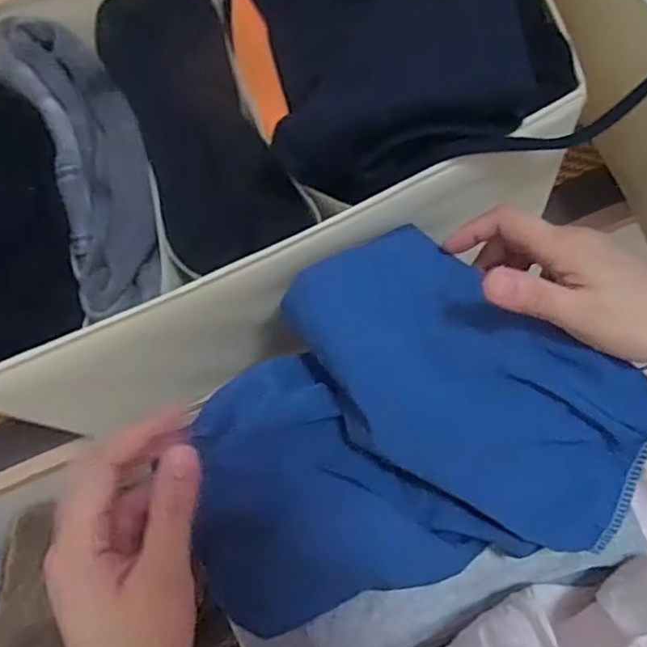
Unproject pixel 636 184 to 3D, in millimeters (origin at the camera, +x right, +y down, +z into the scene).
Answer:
(267, -118, 485)

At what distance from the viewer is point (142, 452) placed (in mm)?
301

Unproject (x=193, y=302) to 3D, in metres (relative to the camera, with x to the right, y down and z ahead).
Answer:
(-0.070, -0.012, 0.360)

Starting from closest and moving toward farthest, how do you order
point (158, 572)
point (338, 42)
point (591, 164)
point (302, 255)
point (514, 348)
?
point (158, 572)
point (514, 348)
point (302, 255)
point (338, 42)
point (591, 164)

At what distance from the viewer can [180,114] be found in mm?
429

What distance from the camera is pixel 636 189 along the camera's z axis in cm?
49.1

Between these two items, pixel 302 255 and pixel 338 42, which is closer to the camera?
pixel 302 255

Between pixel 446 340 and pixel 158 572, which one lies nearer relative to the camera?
pixel 158 572

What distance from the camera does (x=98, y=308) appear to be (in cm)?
37.1

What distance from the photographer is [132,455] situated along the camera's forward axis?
0.975 feet

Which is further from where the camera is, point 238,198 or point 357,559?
point 238,198

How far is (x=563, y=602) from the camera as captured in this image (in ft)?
1.16

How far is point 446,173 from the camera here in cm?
36.3

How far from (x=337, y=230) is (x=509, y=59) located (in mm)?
138

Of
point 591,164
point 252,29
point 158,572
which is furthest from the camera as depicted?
point 591,164

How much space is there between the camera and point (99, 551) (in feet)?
0.89

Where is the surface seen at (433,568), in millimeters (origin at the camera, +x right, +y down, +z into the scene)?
(64, 139, 342)

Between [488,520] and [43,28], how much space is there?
42.0cm

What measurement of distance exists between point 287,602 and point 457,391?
0.472 feet

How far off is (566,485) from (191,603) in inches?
7.65

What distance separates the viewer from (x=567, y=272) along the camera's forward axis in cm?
29.8

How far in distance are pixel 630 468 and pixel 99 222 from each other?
349 mm

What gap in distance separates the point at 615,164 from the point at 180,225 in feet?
1.22
